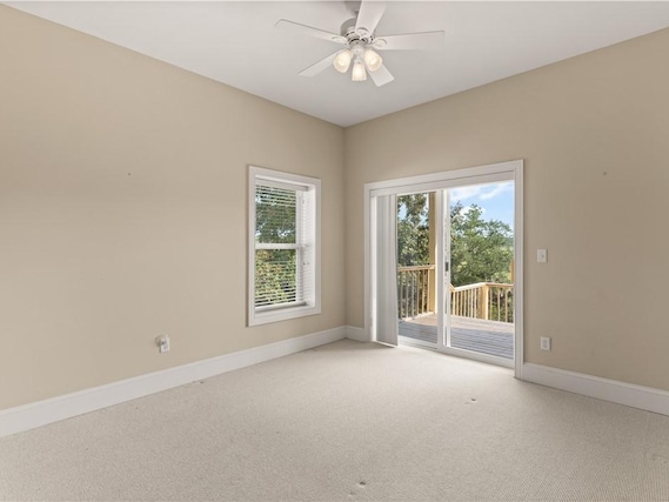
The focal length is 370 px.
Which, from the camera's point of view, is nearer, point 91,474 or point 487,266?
point 91,474

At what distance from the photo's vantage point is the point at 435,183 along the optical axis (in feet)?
13.1

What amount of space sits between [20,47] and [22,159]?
2.44 feet

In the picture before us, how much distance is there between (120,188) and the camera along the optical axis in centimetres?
298

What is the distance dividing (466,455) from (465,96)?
3245 millimetres

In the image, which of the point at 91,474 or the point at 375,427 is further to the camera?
the point at 375,427

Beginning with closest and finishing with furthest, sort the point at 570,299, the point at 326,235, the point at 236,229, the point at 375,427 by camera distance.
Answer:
the point at 375,427 → the point at 570,299 → the point at 236,229 → the point at 326,235

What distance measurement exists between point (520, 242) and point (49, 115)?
386 cm

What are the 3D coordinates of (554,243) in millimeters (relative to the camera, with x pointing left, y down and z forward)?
(-1918, -62, 3129)

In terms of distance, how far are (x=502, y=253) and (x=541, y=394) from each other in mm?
1487

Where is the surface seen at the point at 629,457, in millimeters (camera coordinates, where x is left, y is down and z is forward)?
(-1716, 1202, 2068)

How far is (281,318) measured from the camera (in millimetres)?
4147

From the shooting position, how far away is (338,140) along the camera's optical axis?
4.85 m

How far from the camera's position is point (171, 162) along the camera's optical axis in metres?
3.28

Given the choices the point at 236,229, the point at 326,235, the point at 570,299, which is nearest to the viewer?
the point at 570,299

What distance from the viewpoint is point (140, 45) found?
297 cm

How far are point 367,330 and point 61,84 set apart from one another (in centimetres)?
379

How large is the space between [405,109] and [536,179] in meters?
1.72

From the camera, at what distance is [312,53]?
3.05m

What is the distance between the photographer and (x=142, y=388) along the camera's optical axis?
311 centimetres

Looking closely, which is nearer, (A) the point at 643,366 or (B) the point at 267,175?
(A) the point at 643,366

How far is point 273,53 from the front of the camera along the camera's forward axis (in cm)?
305

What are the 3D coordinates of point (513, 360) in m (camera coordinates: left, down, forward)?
(-1.80, 1.10, 3.63)
